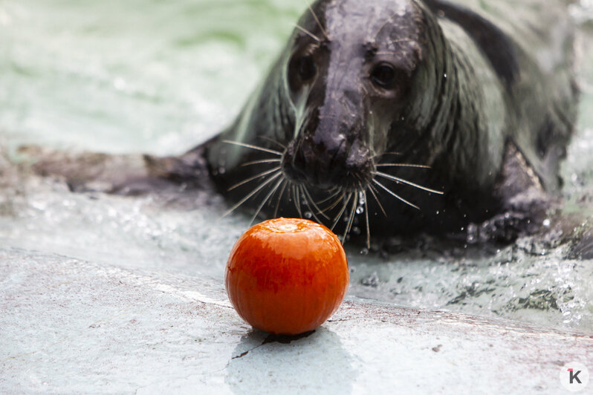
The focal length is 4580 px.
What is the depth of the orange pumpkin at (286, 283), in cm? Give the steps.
Edge pixels: (224, 277), (349, 276)
Actual size ≈ 12.5 cm
Size in the image = √((349 − 224)² + (277 − 276)²) = 125 px
Depth = focal length × actual size ÷ size in the image = 4580 × 12.5 ÷ 125 = 458.0 cm
